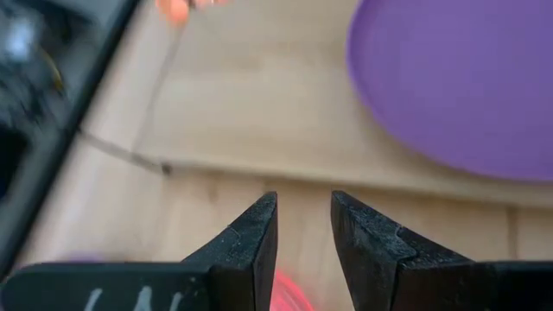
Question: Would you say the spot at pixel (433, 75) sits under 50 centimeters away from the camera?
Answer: Yes.

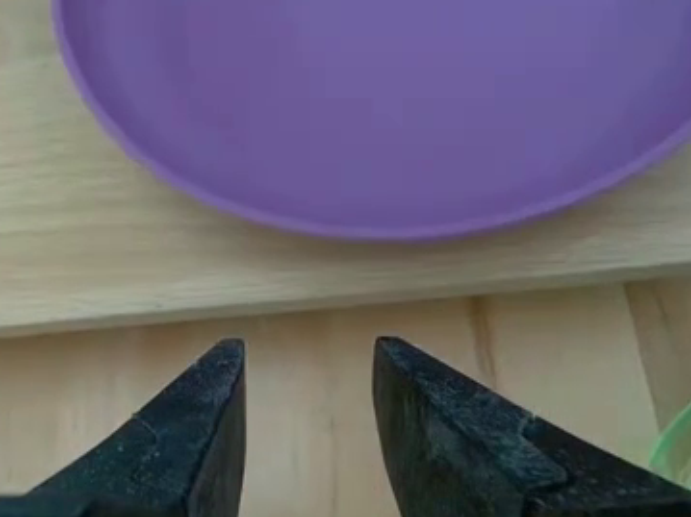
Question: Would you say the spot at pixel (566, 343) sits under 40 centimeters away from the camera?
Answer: Yes.

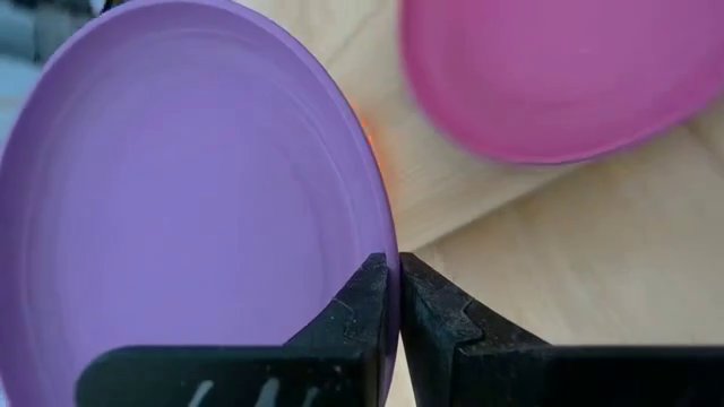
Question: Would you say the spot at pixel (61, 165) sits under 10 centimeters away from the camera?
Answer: No.

